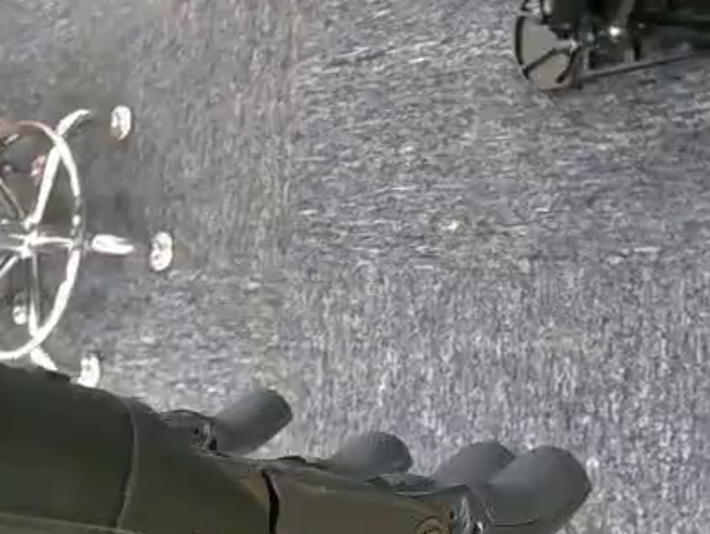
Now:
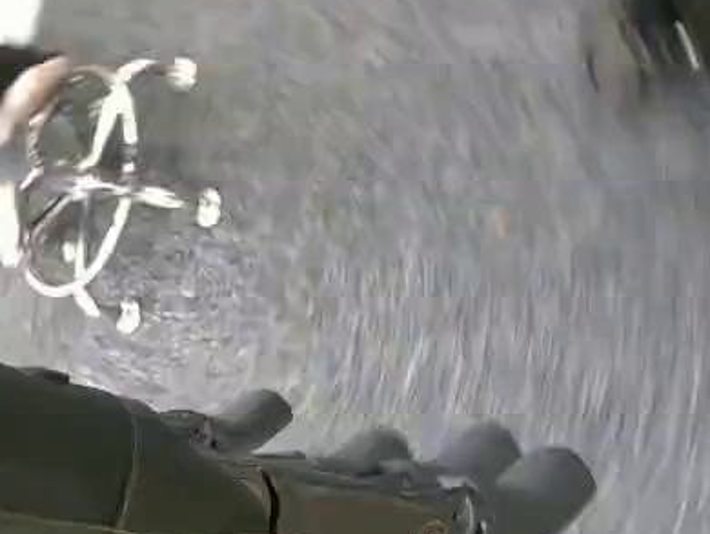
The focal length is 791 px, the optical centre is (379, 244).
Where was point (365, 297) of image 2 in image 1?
[328, 317]
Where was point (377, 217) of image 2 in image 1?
[332, 236]
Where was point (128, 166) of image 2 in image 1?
[75, 218]
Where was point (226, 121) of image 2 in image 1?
[170, 162]
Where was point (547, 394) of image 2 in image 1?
[519, 390]
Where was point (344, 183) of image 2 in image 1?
[295, 207]
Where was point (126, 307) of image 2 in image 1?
[85, 362]
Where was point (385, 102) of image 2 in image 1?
[327, 124]
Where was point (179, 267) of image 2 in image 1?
[136, 314]
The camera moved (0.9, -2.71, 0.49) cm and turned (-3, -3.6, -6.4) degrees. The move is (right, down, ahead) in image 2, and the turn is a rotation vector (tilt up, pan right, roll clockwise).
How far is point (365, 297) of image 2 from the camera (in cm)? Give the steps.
In image 1: (328, 317)
Lens distortion: small
Corrected for the turn = (328, 317) rotated by (3, 3.6, 6.4) degrees = (372, 272)
Disparity in y = 272 − 297 = -25 px
Pixels from centre = 272 − 244 = 28 px
Depth = (focal length × move down − pixels from centre × move ahead) ÷ disparity = (791 × (-2.71) − 28 × 0.49) ÷ (-25) = (-2143.61 − 13.72) ÷ (-25) = -2157.33 ÷ (-25) = 86.3 cm
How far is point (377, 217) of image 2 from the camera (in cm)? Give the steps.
In image 1: (332, 236)
Lens distortion: small
Corrected for the turn = (332, 236) rotated by (3, 3.6, 6.4) degrees = (385, 192)
Disparity in y = 192 − 217 = -25 px
Pixels from centre = 192 − 244 = -52 px
Depth = (focal length × move down − pixels from centre × move ahead) ÷ disparity = (791 × (-2.71) − (-52) × 0.49) ÷ (-25) = (-2143.61 − (-25.48)) ÷ (-25) = -2118.13 ÷ (-25) = 84.7 cm
